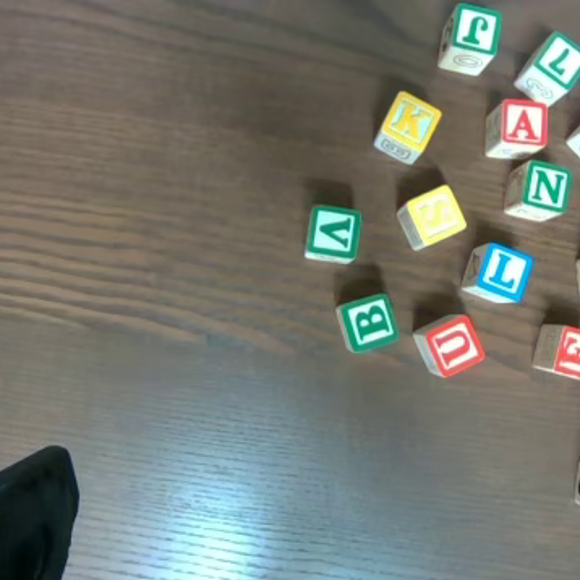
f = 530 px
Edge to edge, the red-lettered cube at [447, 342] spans 0.036 m.
